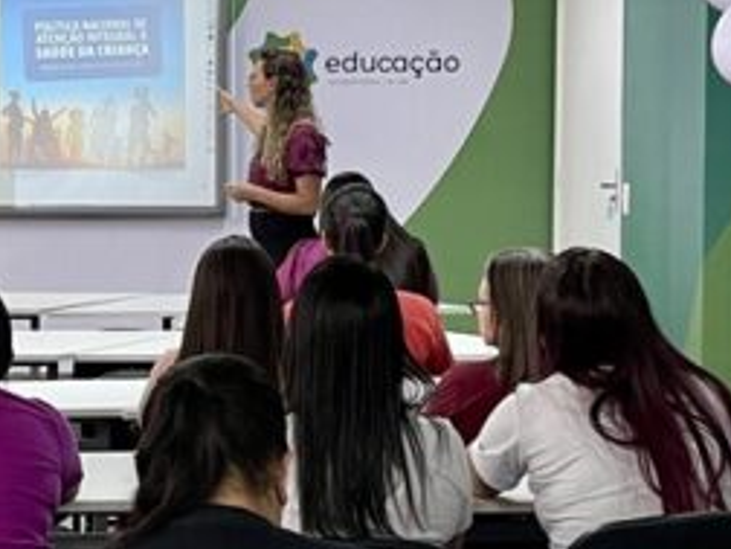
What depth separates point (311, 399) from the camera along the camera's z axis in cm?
322

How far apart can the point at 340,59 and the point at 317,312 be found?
6491mm

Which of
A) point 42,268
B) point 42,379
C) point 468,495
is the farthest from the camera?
point 42,268

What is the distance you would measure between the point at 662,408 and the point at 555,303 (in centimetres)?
25

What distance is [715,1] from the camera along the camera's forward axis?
6.84 metres

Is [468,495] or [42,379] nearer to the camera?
[468,495]

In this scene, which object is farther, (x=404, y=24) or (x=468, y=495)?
(x=404, y=24)

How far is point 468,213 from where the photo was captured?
32.3 feet

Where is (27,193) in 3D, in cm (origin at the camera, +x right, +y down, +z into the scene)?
(-168, -40, 946)

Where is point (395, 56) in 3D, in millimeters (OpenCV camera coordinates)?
(150, -1089, 9670)

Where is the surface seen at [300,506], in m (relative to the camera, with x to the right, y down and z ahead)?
(-0.11, 0.39, 3.26)

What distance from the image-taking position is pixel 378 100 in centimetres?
968

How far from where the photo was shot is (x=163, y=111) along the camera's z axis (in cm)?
951

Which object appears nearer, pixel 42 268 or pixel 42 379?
pixel 42 379

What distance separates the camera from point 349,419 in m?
3.22

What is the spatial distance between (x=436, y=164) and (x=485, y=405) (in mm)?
5607

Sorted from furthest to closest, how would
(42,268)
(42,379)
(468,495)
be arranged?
(42,268), (42,379), (468,495)

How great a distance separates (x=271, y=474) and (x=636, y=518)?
1352mm

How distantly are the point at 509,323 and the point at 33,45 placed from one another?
5.64 m

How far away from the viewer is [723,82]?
7222 millimetres

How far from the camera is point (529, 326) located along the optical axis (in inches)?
164

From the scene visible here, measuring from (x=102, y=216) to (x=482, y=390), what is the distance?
18.2 feet

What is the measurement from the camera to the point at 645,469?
342 cm
